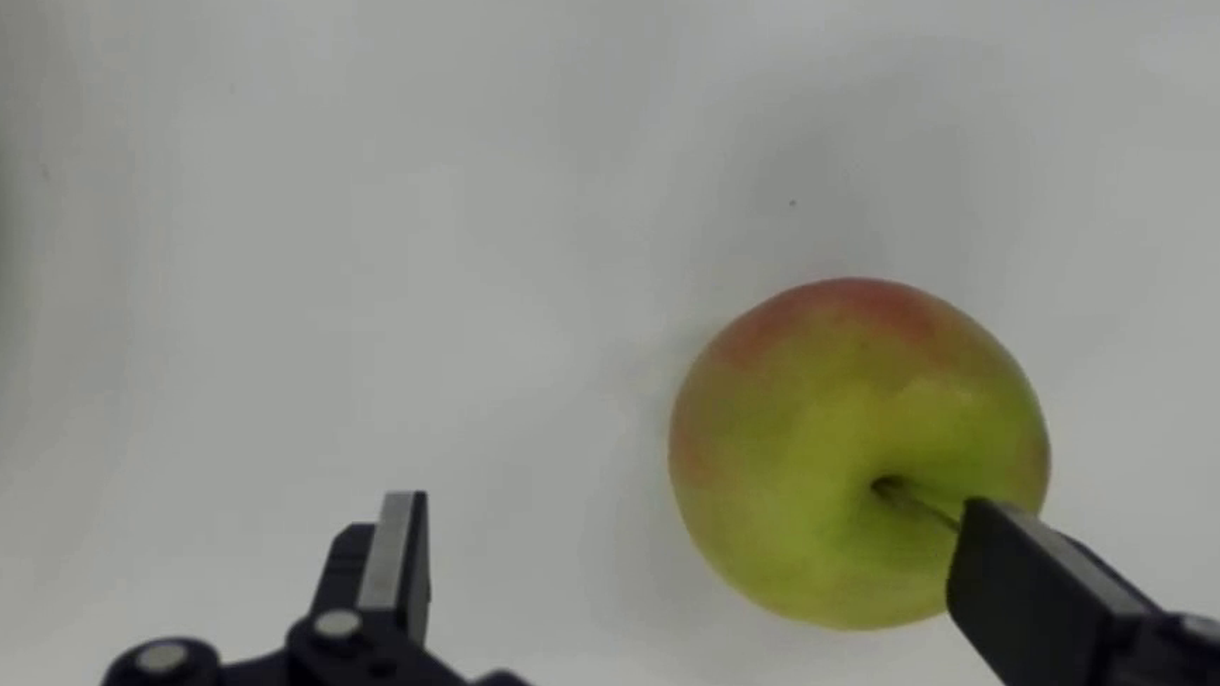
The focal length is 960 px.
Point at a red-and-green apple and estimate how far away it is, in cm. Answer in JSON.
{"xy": [835, 424], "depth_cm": 16.7}
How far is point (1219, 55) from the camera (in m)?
0.212
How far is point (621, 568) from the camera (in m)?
0.245
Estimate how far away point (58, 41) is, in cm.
20.6
